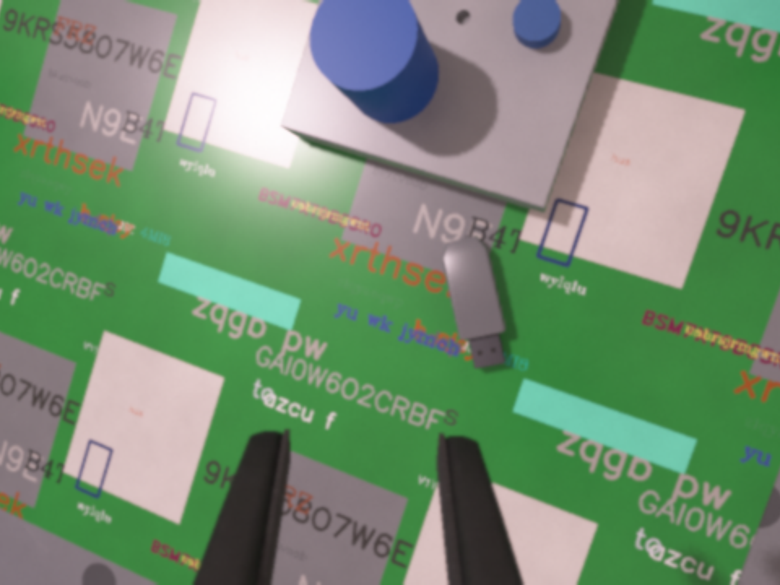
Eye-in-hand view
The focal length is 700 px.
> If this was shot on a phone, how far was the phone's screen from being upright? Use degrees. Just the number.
77
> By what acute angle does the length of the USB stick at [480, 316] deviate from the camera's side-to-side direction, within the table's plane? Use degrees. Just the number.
77
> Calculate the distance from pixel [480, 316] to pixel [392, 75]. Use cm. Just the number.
9.7
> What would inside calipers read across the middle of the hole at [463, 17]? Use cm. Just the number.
0.6
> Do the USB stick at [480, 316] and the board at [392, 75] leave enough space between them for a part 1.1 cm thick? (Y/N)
Y
